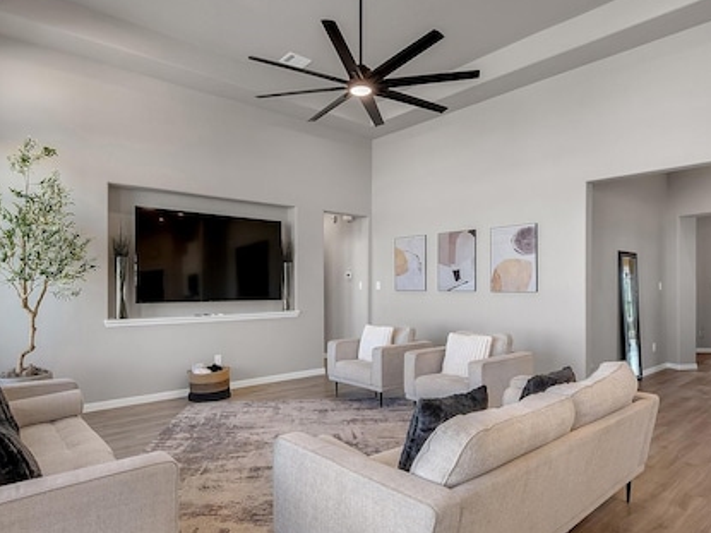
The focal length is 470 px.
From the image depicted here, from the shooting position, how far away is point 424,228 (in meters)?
6.43

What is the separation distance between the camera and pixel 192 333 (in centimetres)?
522

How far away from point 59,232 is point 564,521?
421 cm

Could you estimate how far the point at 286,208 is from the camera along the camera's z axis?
6.19m

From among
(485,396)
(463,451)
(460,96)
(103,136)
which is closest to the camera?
(463,451)

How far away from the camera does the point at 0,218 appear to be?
398 cm

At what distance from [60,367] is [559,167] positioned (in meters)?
5.43

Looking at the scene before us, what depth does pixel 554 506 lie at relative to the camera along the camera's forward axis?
1880 millimetres

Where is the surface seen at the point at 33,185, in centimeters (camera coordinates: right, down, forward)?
(-297, -73, 429)

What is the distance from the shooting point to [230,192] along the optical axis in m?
5.55

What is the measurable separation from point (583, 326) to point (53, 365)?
5202 millimetres

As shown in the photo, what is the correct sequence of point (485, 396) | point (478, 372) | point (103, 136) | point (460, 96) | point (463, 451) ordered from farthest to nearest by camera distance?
point (460, 96)
point (103, 136)
point (478, 372)
point (485, 396)
point (463, 451)

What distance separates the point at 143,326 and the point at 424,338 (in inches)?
140

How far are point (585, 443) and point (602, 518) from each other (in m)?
0.89

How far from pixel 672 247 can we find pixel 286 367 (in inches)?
226

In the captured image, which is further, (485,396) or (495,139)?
(495,139)

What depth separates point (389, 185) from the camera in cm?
689

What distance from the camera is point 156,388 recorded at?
16.1 ft

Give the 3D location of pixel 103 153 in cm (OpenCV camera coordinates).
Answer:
(-251, -112, 466)

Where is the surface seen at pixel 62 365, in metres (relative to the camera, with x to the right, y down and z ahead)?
(-2.79, 0.95, 4.37)

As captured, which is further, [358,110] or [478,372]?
[358,110]

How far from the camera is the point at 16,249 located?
3832 mm

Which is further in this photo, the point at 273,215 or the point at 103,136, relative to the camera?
the point at 273,215
